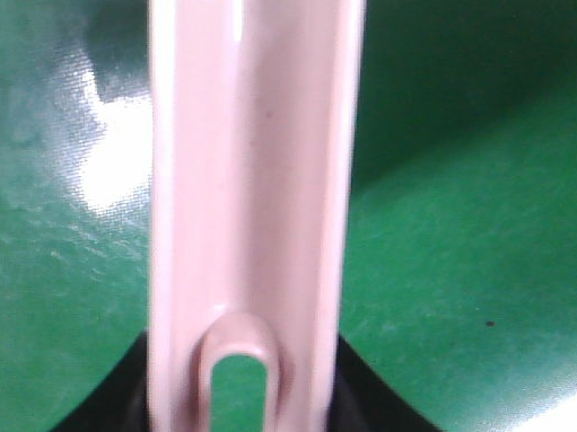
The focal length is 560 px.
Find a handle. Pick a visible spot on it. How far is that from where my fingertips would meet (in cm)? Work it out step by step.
Where the fingertips would meet: at (238, 364), depth ≈ 12.0 cm
Handle: at (254, 55), depth ≈ 11.1 cm
Ahead = object depth - fingertip depth = 11.1 - 12.0 = -0.9 cm
Right of the fingertips ≈ 0.3 cm
Down from the fingertips ≈ -6.4 cm
Distance = √(ahead² + right² + down²) = √((-0.9)² + 0.3² + (-6.4)²) = 6.5 cm
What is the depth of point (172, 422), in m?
0.081
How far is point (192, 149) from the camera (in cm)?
10.2
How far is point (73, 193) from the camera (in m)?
0.177
